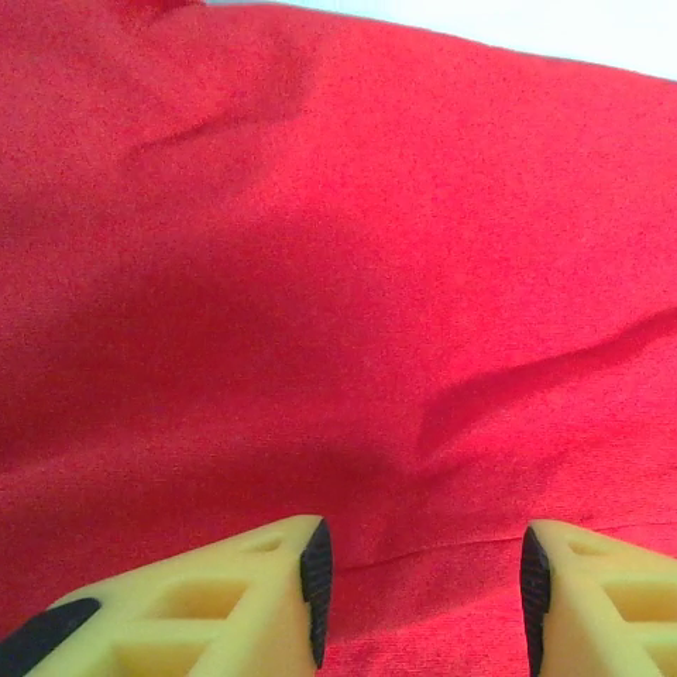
If the hand keeps moving straight where it points, how far until the fingertips are level with the red cloth at (426, 289), in cm? Just the number.
4.9
Please state the horizontal and vertical adjustment that aligns the gripper's axis with the red cloth at (426, 289). (Unit: cm) Just the number. Count right and up as positive.
(+0.0, +2.8)
